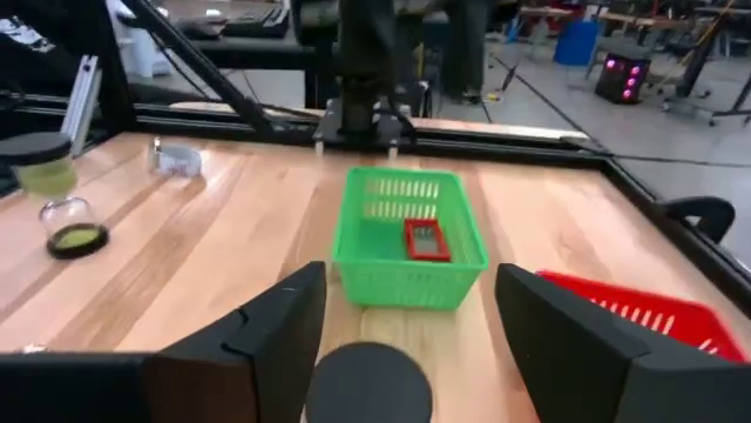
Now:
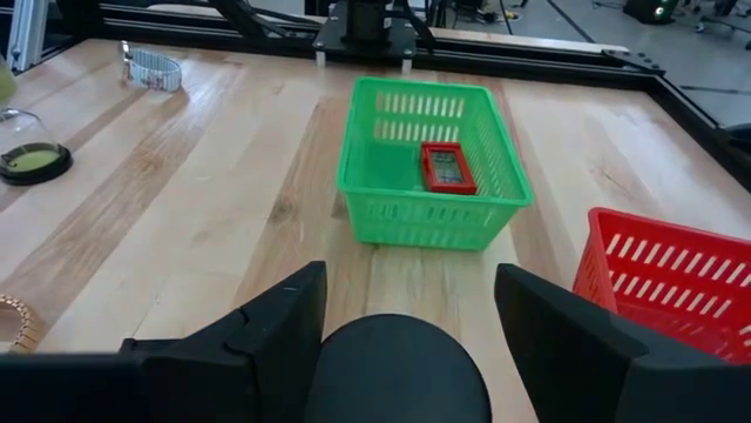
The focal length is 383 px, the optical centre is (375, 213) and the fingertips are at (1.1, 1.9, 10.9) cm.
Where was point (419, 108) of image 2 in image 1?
[402, 191]
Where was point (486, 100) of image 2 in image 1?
[455, 184]
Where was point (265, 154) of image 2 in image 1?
[272, 230]
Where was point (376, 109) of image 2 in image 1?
[365, 192]
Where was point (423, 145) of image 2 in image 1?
[406, 221]
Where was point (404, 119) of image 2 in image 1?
[389, 200]
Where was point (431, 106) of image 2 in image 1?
[411, 189]
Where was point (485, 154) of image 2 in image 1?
[456, 228]
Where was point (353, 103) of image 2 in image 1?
[347, 188]
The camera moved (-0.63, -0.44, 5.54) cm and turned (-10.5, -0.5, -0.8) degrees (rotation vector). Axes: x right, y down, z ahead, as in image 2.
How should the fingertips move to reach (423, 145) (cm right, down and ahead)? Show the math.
In image 1: (406, 221)
Lens distortion: small
Corrected for the turn = (406, 221) rotated by (10.5, 0.5, 0.8) degrees = (410, 151)
Shift in x = 410 - 423 = -13 px
Pixels from centre = 410 - 375 = 35 px
Depth = (focal length * move right - pixels from centre * move ahead) / shift = (383 * (-0.63) - 35 * 5.54) / (-13) = (-241.29 - 193.9) / (-13) = -435.19 / (-13) = 33.5 cm
Right of the camera = (x - centre x) * depth / focal length = (423 - 375) * 33.5 / 383 = 4.2 cm
Down from the camera = (y - centre y) * depth / focal length = (145 - 213) * 33.5 / 383 = -5.9 cm
Offset = (right, down, depth) - fingertips = (4.2, -5.9, 33.5) - (1.1, 1.9, 10.9) = (3.1, -7.8, 22.6) cm
If I closed now, would that point be between the fingertips? no
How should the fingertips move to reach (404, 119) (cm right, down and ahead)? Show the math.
In image 1: (389, 200)
Lens distortion: small, but the point shifts too little to triangulate reliably
Depth ≈ 34.0 cm
Right of the camera = (x - centre x) * depth / focal length = (404 - 375) * 34.0 / 383 = 2.6 cm
Down from the camera = (y - centre y) * depth / focal length = (119 - 213) * 34.0 / 383 = -8.3 cm
Offset = (right, down, depth) - fingertips = (2.6, -8.3, 34.0) - (1.1, 1.9, 10.9) = (1.5, -10.2, 23.1) cm
If I closed now, would that point be between the fingertips? no
